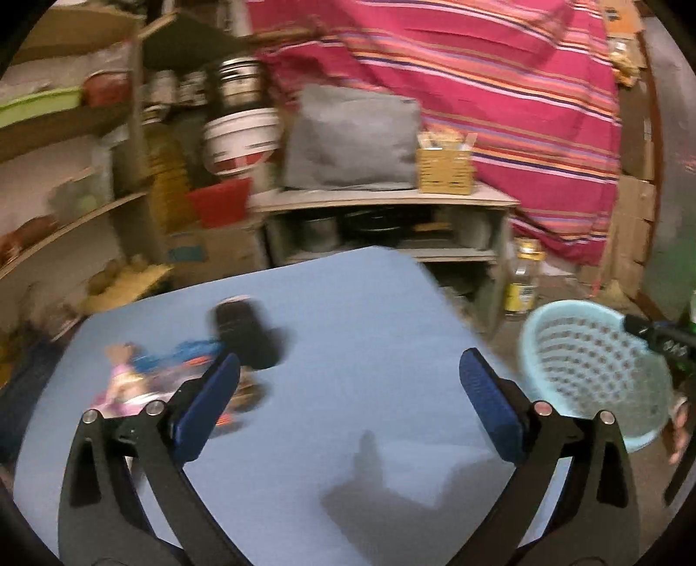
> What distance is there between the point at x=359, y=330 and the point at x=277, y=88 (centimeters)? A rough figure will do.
Looks like 111 centimeters.
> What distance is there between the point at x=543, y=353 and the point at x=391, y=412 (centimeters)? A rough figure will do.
Looks like 28 centimeters.
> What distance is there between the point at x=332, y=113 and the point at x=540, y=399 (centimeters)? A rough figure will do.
Looks like 85 centimeters.
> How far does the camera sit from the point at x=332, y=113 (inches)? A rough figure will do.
Depth: 28 inches.
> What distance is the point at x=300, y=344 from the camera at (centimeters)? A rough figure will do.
Estimated at 32 centimeters.
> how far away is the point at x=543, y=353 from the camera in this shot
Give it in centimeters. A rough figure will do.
Its depth is about 32 centimeters.
